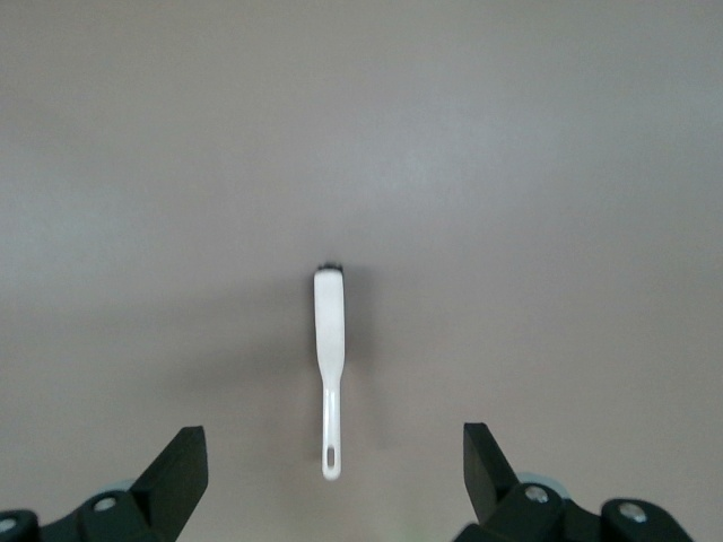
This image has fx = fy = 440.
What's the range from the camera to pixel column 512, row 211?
61.0 cm
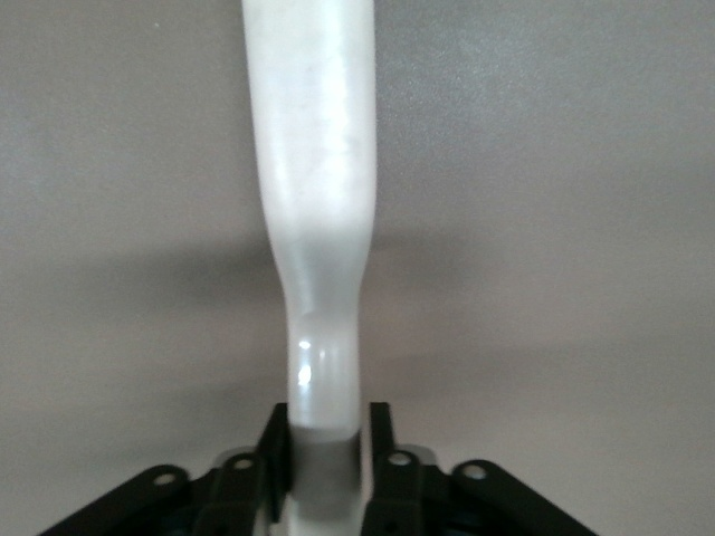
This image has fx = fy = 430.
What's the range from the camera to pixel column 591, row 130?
17.1 cm
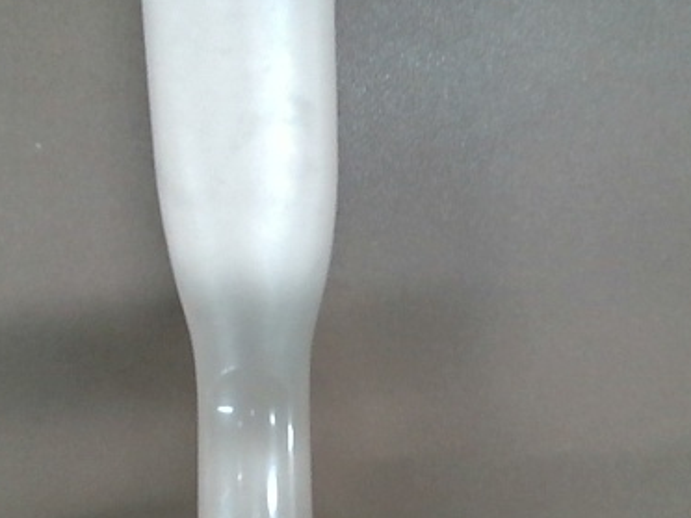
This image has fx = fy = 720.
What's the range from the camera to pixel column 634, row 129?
19.1 cm
